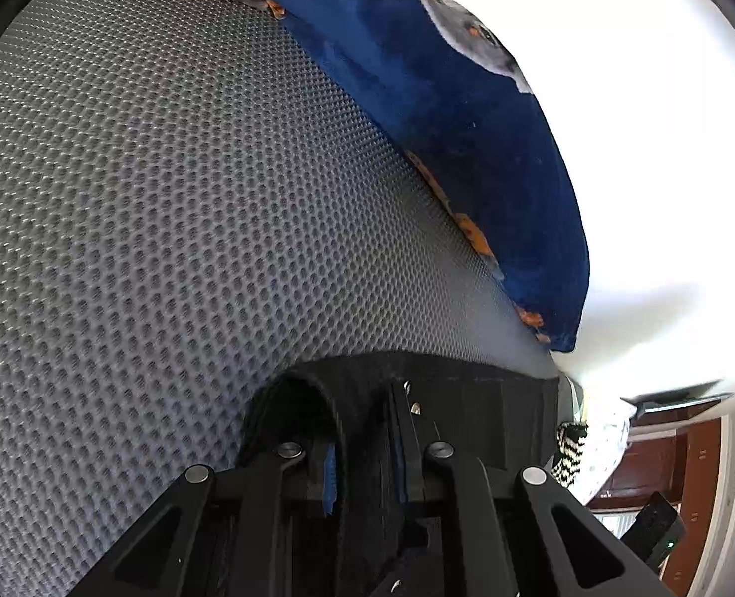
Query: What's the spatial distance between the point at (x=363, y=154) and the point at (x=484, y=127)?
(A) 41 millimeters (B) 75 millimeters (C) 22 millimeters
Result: B
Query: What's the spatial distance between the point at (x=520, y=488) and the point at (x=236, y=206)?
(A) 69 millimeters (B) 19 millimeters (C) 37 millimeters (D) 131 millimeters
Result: D
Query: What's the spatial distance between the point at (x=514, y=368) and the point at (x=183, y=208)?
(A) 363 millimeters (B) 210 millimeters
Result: A
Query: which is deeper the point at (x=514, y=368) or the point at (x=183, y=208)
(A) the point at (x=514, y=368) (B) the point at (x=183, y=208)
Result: A
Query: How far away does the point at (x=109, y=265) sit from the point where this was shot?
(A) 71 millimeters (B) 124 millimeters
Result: A
